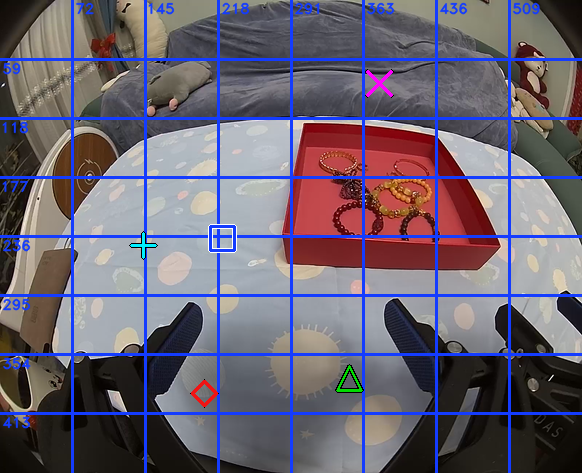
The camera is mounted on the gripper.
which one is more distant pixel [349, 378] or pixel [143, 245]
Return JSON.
{"answer": "pixel [143, 245]"}
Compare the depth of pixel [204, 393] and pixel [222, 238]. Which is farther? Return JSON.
{"answer": "pixel [222, 238]"}
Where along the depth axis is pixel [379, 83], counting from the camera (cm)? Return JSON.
{"answer_cm": 79.4}
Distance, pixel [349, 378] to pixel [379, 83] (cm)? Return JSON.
{"answer_cm": 110.2}
